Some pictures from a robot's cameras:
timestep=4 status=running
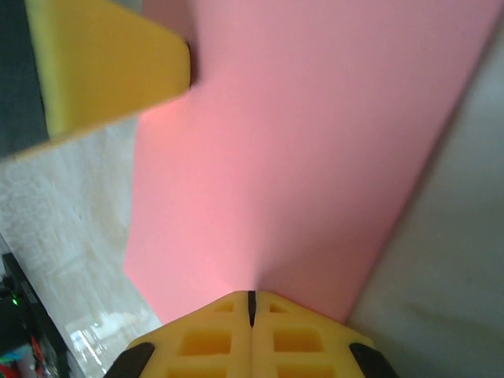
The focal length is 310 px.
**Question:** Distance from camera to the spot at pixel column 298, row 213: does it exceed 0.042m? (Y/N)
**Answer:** Y

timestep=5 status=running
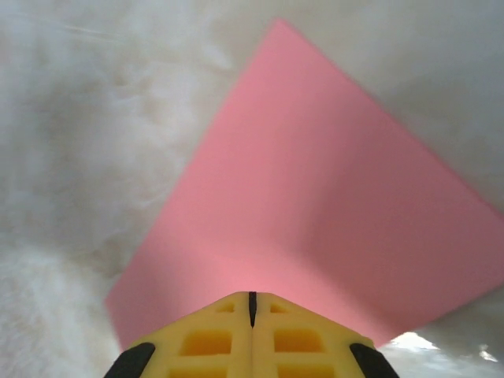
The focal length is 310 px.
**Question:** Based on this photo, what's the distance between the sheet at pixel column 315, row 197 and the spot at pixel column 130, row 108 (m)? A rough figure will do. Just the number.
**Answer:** 0.11

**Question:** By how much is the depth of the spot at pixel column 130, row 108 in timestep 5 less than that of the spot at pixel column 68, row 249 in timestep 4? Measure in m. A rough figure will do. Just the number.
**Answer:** 0.06

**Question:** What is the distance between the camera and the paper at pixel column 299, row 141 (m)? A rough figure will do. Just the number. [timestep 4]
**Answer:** 0.07

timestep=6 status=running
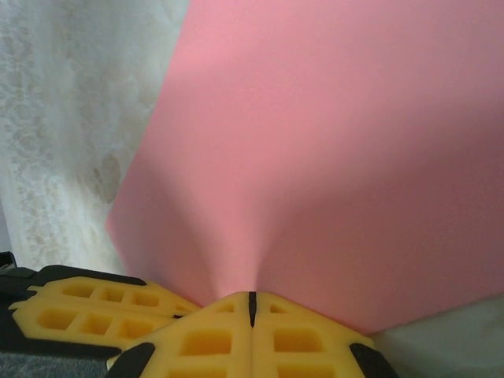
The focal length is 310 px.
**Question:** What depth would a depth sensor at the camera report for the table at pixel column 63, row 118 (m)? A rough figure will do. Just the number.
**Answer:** 0.20

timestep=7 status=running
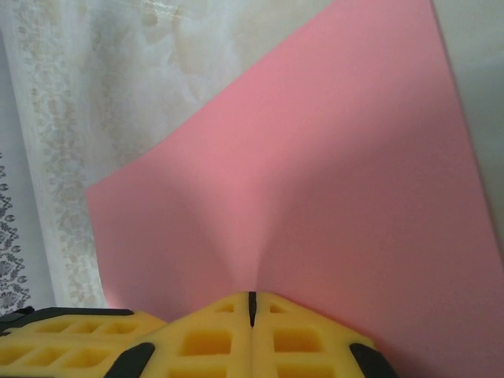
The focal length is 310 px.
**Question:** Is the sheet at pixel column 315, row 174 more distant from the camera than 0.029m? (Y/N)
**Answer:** Y

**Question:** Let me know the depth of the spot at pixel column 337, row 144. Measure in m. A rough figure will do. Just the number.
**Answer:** 0.07

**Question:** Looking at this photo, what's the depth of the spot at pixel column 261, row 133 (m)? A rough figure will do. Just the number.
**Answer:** 0.08

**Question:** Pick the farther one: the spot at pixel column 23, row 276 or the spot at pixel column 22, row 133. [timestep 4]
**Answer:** spot at pixel column 23, row 276

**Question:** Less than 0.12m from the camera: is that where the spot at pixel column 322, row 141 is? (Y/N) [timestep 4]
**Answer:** Y

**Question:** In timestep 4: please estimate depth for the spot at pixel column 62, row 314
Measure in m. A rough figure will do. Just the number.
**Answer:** 0.28

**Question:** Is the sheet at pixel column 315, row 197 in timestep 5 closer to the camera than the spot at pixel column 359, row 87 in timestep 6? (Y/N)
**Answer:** N

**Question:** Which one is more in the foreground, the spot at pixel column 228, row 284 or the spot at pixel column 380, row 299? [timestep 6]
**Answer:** spot at pixel column 380, row 299

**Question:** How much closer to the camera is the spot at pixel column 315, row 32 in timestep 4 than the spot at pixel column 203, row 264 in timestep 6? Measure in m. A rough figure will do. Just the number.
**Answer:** 0.05

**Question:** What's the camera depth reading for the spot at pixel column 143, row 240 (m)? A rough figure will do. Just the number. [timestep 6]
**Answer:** 0.15

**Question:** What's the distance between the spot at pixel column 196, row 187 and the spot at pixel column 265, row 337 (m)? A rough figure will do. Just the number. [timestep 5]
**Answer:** 0.08

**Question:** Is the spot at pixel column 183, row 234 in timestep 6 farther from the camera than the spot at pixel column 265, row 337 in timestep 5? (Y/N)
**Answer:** Y

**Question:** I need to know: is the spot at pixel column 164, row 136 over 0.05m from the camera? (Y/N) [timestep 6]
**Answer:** Y

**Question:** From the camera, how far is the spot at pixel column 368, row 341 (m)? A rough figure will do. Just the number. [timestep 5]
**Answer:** 0.06

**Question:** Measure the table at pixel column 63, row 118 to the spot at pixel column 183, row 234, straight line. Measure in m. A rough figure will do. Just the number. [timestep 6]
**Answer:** 0.14

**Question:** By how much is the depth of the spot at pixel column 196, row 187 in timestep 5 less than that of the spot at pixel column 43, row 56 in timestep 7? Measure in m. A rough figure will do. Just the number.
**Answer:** 0.16

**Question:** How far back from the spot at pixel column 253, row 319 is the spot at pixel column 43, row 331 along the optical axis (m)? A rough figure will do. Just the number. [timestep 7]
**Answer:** 0.03

